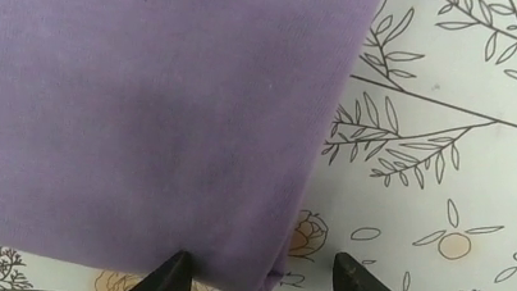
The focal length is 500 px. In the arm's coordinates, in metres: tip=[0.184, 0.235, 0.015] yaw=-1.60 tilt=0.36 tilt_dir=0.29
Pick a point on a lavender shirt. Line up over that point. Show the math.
Lavender shirt: at (101, 72)
Spot straight below the gripper: (260, 265)
Gap right in the image ≈ -0.039 m
Gap up in the image ≈ 0.057 m
Image right, in the arm's axes = (cos(yaw), sin(yaw)) = (cos(-1.60), sin(-1.60)) = (-0.029, -1.000)
Image up, in the arm's axes = (-sin(yaw), cos(yaw)) = (1.000, -0.029)
Move = gap right * image right + gap up * image up = -0.039 * (-0.029, -1.000) + 0.057 * (1.000, -0.029) = (0.058, 0.037) m
Goal = tip + move = (0.184, 0.235) + (0.058, 0.037) = (0.242, 0.272) m
Distance to move = sqrt(0.058^2 + 0.037^2) = 0.069 m
Lined up before moving (within 0.02 m)? 0.069 >= 0.02, so no
